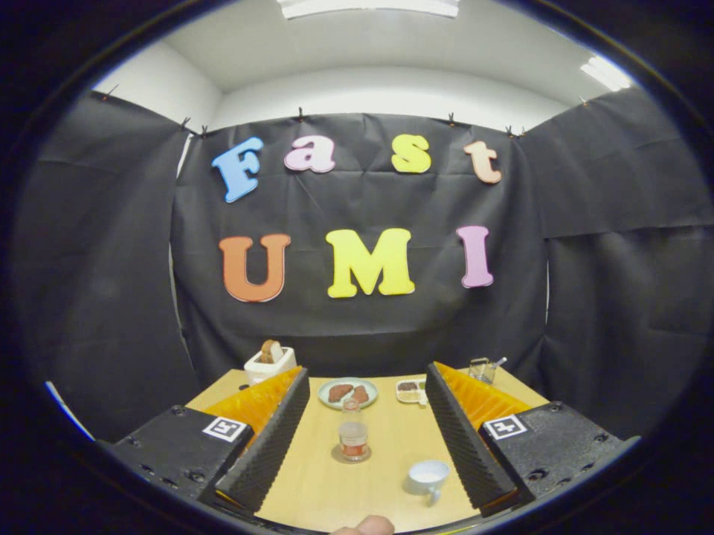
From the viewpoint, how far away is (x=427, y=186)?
101.7 centimetres

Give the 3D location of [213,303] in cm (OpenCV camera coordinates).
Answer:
(-62.3, 17.1, 91.2)

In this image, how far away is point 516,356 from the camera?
3.126ft

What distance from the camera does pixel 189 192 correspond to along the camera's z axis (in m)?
0.913

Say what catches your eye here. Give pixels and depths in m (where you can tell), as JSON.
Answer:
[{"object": "cup", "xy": [427, 477]}, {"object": "coaster", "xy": [351, 455], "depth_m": 0.386}]

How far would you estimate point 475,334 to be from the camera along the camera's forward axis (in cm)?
96.9

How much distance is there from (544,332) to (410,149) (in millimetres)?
1260

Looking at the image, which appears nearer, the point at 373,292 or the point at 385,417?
the point at 385,417

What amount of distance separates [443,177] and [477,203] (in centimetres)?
21.1

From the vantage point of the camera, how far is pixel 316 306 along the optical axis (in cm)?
94.0

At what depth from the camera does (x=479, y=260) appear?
3.242ft

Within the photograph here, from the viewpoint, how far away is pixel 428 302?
959 mm

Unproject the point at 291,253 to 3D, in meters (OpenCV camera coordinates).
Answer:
(-0.263, -0.065, 0.959)

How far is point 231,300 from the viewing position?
92.8 centimetres

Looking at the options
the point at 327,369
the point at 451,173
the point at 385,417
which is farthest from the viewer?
the point at 451,173

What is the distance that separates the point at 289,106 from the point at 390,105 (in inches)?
21.97

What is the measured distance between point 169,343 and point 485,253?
1482 millimetres

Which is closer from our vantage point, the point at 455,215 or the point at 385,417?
the point at 385,417
